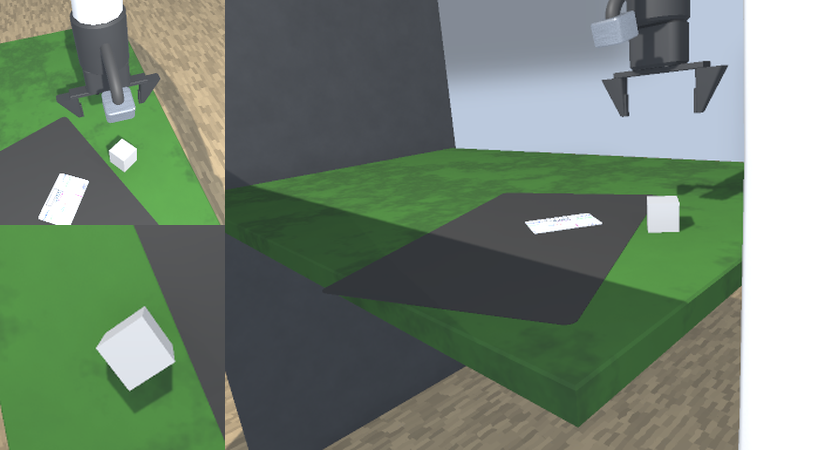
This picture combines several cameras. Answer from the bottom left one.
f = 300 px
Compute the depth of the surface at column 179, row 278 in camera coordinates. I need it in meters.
Around 0.191 meters
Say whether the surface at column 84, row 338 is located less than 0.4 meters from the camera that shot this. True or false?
True
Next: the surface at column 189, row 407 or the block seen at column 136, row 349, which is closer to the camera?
The block seen at column 136, row 349
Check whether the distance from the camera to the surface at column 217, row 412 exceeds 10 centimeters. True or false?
True
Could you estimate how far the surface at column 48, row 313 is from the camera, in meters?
Around 0.212 meters
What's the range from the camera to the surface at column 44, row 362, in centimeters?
Around 22.3 centimeters
